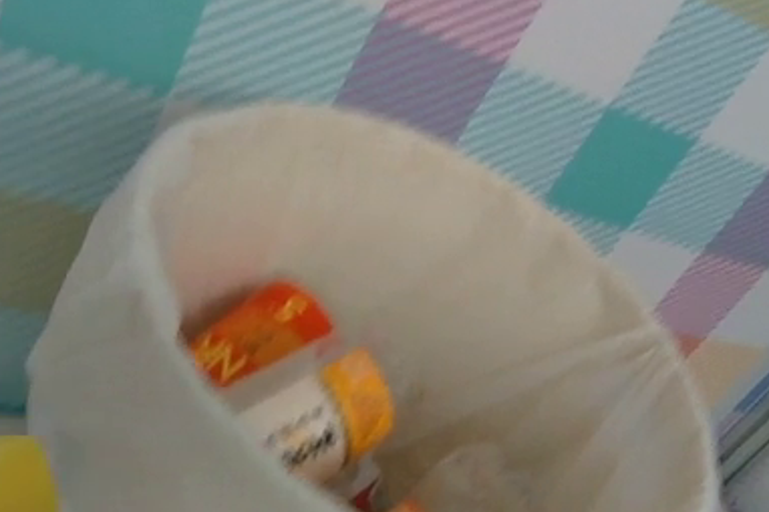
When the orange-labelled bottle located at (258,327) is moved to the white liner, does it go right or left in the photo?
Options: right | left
right
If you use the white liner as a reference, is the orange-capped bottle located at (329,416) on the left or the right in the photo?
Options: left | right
left
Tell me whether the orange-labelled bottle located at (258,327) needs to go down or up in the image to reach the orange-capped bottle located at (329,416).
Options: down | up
down
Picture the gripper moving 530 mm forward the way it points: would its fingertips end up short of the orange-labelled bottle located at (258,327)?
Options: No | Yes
No
